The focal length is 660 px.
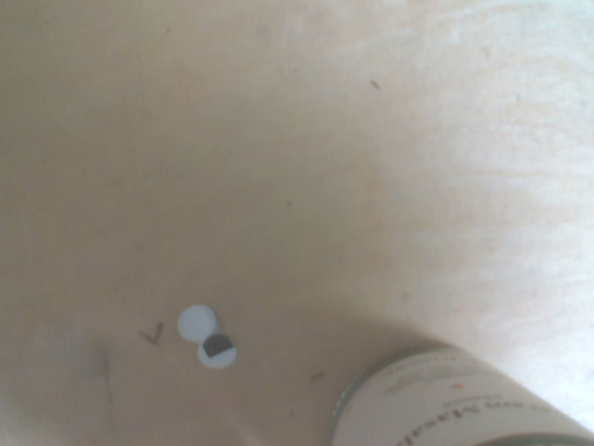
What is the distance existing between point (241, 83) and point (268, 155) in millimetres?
17

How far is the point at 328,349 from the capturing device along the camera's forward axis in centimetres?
15.3

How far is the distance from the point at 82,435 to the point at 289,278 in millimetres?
59

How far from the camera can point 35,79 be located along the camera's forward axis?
14.1cm

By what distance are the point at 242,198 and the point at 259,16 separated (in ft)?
0.130

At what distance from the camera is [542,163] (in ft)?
0.500

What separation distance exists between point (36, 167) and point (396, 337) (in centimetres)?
8.9

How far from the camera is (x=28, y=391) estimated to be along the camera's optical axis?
14.8cm

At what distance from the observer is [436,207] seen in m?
0.151

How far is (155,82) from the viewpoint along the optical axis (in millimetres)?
144

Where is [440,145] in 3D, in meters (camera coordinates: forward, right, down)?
(0.150, 0.033, -0.017)

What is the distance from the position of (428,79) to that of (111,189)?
7.4cm

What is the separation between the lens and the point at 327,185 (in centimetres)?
14.9

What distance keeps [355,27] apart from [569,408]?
102 mm

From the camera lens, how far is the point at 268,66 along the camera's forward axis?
14.5 cm

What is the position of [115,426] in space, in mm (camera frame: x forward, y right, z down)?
(151, -41, 46)

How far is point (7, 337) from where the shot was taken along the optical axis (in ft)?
0.481

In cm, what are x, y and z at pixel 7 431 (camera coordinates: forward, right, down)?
(14.9, -6.5, 4.6)
